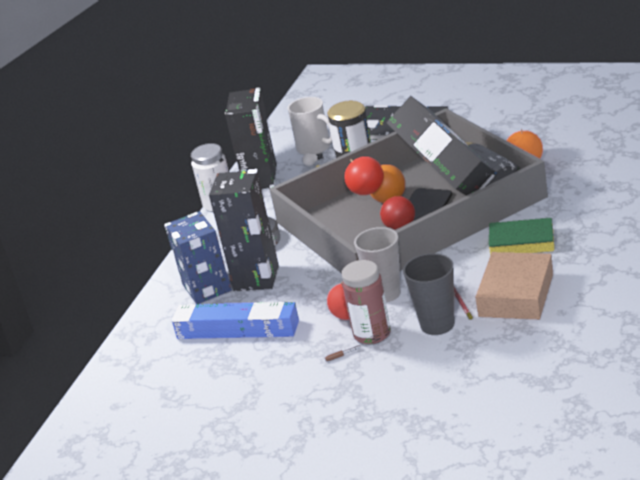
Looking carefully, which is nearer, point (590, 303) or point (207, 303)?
point (590, 303)

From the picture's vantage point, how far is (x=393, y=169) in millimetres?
2502

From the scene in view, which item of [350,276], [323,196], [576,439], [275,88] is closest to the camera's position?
[576,439]

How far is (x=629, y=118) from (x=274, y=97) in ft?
8.57

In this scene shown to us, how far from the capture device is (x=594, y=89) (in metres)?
2.77

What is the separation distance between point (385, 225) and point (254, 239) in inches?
9.79

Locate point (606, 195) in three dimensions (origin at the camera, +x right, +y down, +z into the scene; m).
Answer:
(0.508, -0.079, 2.431)

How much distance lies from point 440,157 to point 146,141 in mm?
2760

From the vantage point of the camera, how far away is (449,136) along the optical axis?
2.39 m

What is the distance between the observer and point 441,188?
2545 millimetres

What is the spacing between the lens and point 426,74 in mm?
2959

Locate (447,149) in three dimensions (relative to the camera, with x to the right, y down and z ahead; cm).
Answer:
(22.2, -15.7, 238.5)

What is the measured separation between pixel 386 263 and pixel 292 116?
23.11 inches

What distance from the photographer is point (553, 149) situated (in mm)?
2598

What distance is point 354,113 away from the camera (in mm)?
2626

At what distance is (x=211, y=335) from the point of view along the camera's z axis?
227.5 centimetres

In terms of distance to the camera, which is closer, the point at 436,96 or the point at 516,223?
the point at 516,223
